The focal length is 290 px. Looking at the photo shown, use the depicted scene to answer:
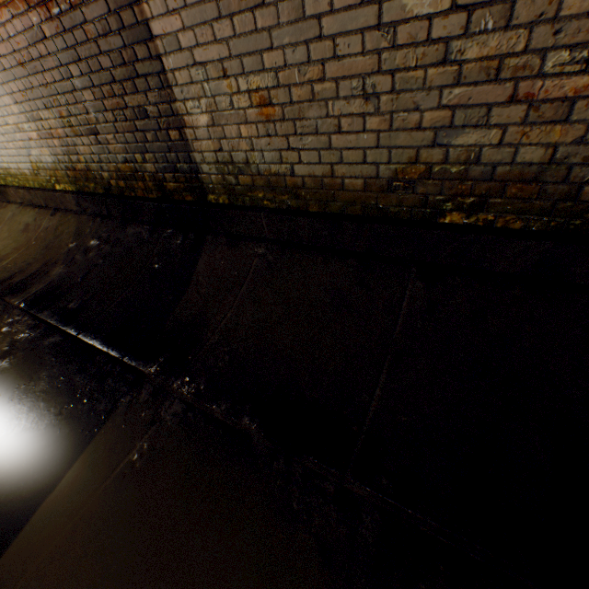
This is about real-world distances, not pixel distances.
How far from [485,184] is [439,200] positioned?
24cm

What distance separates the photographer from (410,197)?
74.2 inches

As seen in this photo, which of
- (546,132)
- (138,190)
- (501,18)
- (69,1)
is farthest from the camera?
(138,190)

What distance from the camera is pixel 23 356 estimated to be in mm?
2676

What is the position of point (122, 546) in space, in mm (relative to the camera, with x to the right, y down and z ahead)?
(-853, 1251, 1464)

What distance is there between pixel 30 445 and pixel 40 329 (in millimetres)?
1407

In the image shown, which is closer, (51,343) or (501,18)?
(501,18)

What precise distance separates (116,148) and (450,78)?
3.03 metres

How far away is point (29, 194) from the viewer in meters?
4.53

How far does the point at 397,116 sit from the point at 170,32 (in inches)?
63.1

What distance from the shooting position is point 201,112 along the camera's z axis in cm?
223

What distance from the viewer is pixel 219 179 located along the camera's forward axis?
2.58m

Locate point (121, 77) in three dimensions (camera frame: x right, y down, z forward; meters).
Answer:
(-1.39, -1.75, 2.38)

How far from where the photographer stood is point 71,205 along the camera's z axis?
161 inches

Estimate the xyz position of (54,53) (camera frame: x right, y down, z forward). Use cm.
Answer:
(-208, -209, 256)

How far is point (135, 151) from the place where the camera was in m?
2.87

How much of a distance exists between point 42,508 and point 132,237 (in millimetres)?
2496

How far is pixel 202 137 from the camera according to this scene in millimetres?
2379

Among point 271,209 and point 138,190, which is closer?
point 271,209

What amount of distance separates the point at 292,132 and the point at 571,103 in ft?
4.72

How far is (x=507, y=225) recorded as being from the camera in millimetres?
1718

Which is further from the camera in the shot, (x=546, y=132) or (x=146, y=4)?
(x=146, y=4)

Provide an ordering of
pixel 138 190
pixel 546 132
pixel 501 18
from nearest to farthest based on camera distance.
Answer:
pixel 501 18
pixel 546 132
pixel 138 190
